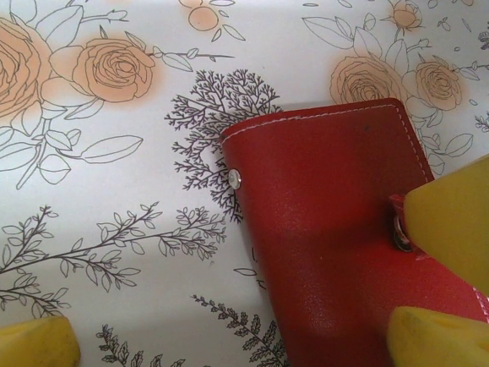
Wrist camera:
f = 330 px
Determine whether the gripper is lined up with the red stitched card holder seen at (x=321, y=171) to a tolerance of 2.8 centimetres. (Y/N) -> N
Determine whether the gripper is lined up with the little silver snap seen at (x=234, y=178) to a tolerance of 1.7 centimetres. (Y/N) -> N
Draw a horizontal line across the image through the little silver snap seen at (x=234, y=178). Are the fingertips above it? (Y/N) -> N
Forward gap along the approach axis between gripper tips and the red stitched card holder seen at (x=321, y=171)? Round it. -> about 3 centimetres
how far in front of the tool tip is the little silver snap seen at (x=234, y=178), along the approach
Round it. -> about 3 centimetres
